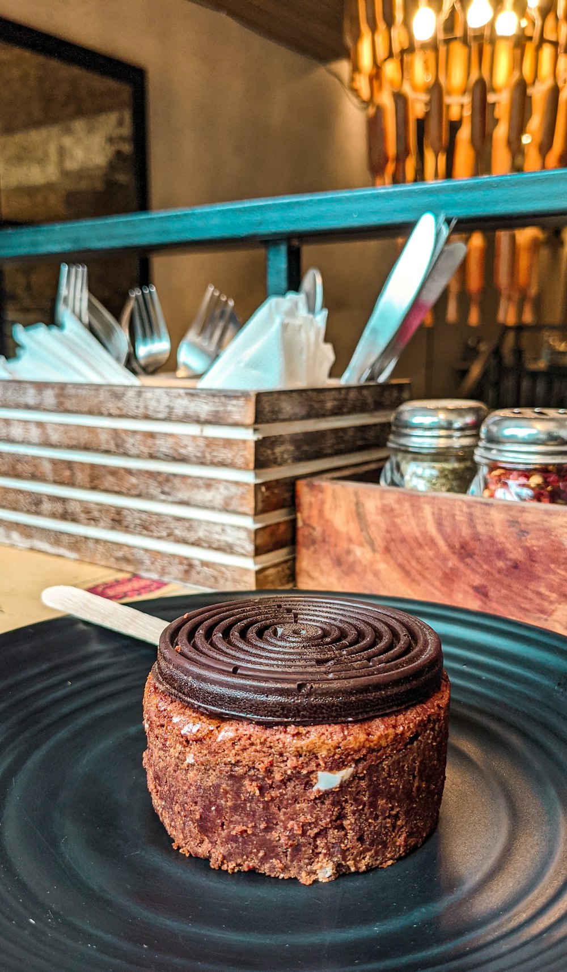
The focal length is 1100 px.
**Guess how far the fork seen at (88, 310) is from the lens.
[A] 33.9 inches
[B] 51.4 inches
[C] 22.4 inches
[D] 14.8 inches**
[C] 22.4 inches

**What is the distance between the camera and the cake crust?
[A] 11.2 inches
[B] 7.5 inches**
[A] 11.2 inches

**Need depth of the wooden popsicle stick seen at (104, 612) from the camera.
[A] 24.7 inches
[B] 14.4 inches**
[B] 14.4 inches

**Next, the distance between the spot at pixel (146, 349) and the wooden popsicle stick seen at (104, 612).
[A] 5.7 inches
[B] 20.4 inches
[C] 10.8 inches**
[C] 10.8 inches

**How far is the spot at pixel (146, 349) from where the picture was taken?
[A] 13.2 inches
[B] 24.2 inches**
[B] 24.2 inches

